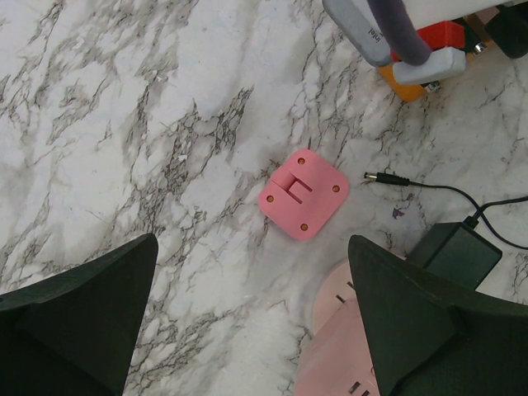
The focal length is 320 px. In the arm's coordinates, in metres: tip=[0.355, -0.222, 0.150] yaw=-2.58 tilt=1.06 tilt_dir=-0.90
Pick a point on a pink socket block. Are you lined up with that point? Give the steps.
Pink socket block: pixel (307, 189)
Where the gripper would land if lowered vertically: (287, 251)
Error right in the picture ≈ 0.019 m
Error up in the picture ≈ 0.048 m
Picture right, in the arm's axes = (cos(yaw), sin(yaw)) = (cos(-2.58), sin(-2.58)) = (-0.846, -0.533)
Picture up, in the arm's axes = (-sin(yaw), cos(yaw)) = (0.533, -0.846)
Move = error right × picture right + error up × picture up = 0.019 × (-0.846, -0.533) + 0.048 × (0.533, -0.846) = (0.010, -0.051) m
Target = tip + move = (0.355, -0.222) + (0.010, -0.051) = (0.365, -0.273) m
Length of the move = √(0.010² + (-0.051)²) = 0.052 m
Lined up (within 0.02 m)? 0.052 ≥ 0.02, so no
